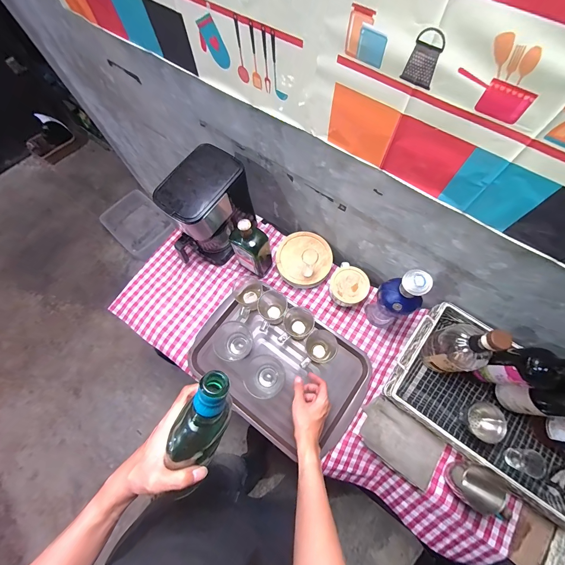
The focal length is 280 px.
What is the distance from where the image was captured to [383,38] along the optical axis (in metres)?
0.329

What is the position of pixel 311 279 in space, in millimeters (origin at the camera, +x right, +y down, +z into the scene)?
(77, -9, 757)

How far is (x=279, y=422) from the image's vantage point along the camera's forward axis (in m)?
0.675

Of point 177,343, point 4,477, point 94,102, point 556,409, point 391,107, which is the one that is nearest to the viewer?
point 391,107

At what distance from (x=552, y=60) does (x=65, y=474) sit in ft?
6.217

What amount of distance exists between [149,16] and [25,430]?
1.717 meters

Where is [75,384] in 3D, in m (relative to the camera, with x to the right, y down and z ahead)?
(-1.013, 0.501, 1.373)

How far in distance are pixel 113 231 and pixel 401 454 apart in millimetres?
1755

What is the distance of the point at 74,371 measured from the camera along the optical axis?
54.04 inches

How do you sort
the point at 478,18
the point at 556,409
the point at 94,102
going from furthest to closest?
1. the point at 94,102
2. the point at 556,409
3. the point at 478,18

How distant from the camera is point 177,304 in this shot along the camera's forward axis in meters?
0.793

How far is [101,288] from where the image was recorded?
1.614 m

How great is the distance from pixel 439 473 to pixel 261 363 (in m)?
0.448

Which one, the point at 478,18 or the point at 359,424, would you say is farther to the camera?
the point at 359,424

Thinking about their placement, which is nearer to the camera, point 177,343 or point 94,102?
point 177,343

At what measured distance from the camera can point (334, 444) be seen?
645 millimetres

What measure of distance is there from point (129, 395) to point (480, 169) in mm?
1574

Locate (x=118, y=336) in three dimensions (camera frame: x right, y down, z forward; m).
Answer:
(-0.831, 0.273, 1.422)

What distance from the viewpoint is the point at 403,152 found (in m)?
0.428

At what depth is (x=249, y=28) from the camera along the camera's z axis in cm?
42.3

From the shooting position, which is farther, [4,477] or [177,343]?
[4,477]

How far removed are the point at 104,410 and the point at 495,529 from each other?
149.7cm

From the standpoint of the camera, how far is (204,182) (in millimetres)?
632
